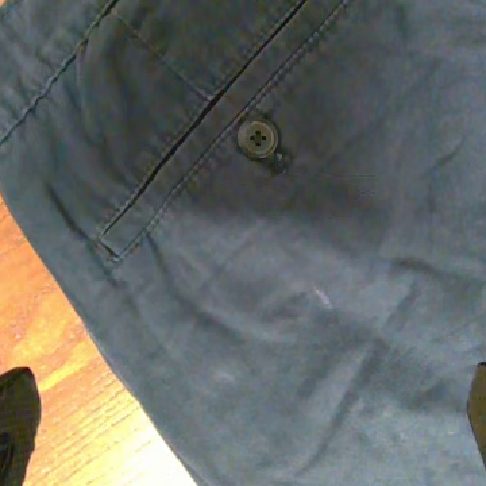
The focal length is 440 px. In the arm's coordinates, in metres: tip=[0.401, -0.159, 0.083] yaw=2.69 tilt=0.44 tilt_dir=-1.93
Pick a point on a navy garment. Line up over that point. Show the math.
Navy garment: at (300, 289)
Going straight down, the gripper lands at: (258, 335)
Gap right in the picture ≈ 0.016 m
Gap up in the picture ≈ 0.018 m
Picture right, in the arm's axes = (cos(yaw), sin(yaw)) = (cos(2.69), sin(2.69)) = (-0.900, 0.436)
Picture up, in the arm's axes = (-sin(yaw), cos(yaw)) = (-0.436, -0.900)
Move = gap right · picture right + gap up · picture up = 0.016 · (-0.900, 0.436) + 0.018 · (-0.436, -0.900) = (-0.022, -0.009) m
New position = tip + move = (0.401, -0.159) + (-0.022, -0.009) = (0.379, -0.168) m
Length of the move = √((-0.022)² + (-0.009)²) = 0.024 m
Already lined up (within 0.02 m)? 0.024 ≥ 0.02, so no
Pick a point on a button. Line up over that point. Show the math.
Button: at (258, 132)
Going straight down, the gripper lands at: (258, 335)
Gap right in the picture ≈ 0.000 m
Gap up in the picture ≈ 0.076 m
Picture right, in the arm's axes = (cos(yaw), sin(yaw)) = (cos(2.69), sin(2.69)) = (-0.900, 0.436)
Picture up, in the arm's axes = (-sin(yaw), cos(yaw)) = (-0.436, -0.900)
Move = gap right · picture right + gap up · picture up = 0.000 · (-0.900, 0.436) + 0.076 · (-0.436, -0.900) = (-0.033, -0.068) m
New position = tip + move = (0.401, -0.159) + (-0.033, -0.068) = (0.368, -0.227) m
Length of the move = √((-0.033)² + (-0.068)²) = 0.076 m
Already lined up (within 0.02 m)? 0.076 ≥ 0.02, so no
